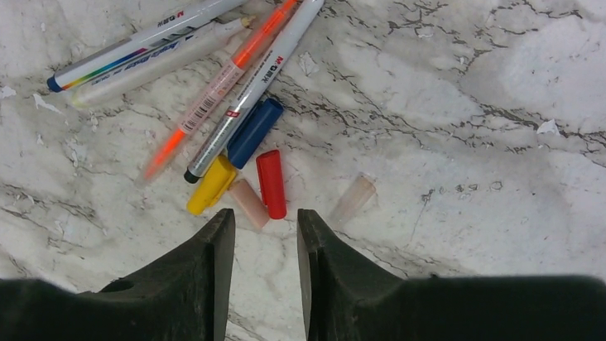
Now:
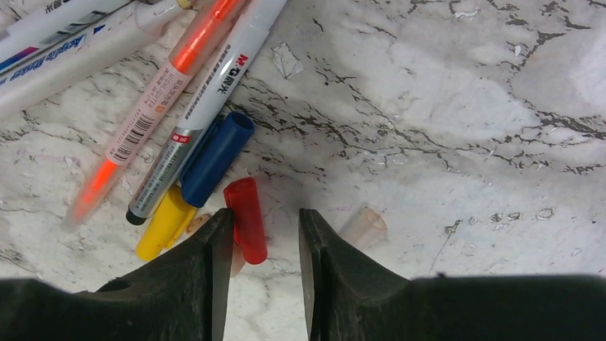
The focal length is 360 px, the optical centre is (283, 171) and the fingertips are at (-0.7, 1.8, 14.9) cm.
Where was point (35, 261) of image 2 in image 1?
[104, 218]
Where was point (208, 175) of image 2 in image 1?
[247, 145]
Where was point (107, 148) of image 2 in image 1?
[178, 122]
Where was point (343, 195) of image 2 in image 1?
[345, 166]
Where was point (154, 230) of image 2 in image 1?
[203, 188]
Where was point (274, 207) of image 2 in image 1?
[293, 174]
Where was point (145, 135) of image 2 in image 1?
[207, 112]
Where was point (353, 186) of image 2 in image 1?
[352, 158]
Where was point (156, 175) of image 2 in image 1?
[211, 142]
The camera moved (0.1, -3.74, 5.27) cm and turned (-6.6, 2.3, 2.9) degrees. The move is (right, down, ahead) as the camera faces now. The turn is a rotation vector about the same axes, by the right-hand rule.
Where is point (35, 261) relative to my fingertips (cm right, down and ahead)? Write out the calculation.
In image 1: (104, 218)
Lens distortion: small
Corrected for the turn = (104, 218) rotated by (6.6, -2.3, -2.9) degrees = (89, 186)
Disparity in y = 186 - 261 = -75 px
Pixels from centre = 186 - 171 = 15 px
Depth = (focal length * move down - pixels from centre * move ahead) / disparity = (360 * (-3.74) - 15 * 5.27) / (-75) = (-1346.4 - 79.05) / (-75) = -1425.45 / (-75) = 19.0 cm
Right of the camera ≈ -13.2 cm
Down from the camera ≈ 4.9 cm
From the fingertips = (right, down, depth) - fingertips = (-13.2, 4.9, 19.0) - (-0.7, 1.8, 14.9) = (-12.5, 3.1, 4.1) cm
Between the fingers? no
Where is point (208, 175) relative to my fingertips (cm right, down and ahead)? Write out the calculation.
In image 1: (247, 145)
Lens distortion: small
Corrected for the turn = (247, 145) rotated by (6.6, -2.3, -2.9) degrees = (229, 105)
Disparity in y = 105 - 175 = -70 px
Pixels from centre = 105 - 171 = -66 px
Depth = (focal length * move down - pixels from centre * move ahead) / disparity = (360 * (-3.74) - (-66) * 5.27) / (-70) = (-1346.4 - (-347.82)) / (-70) = -998.58 / (-70) = 14.3 cm
Right of the camera = (x - centre x) * depth / focal length = (208 - 283) * 14.3 / 360 = -3.0 cm
Down from the camera = (y - centre y) * depth / focal length = (175 - 171) * 14.3 / 360 = 0.2 cm
From the fingertips = (right, down, depth) - fingertips = (-3.0, 0.2, 14.3) - (-0.7, 1.8, 14.9) = (-2.3, -1.6, -0.6) cm
Between the fingers? maybe
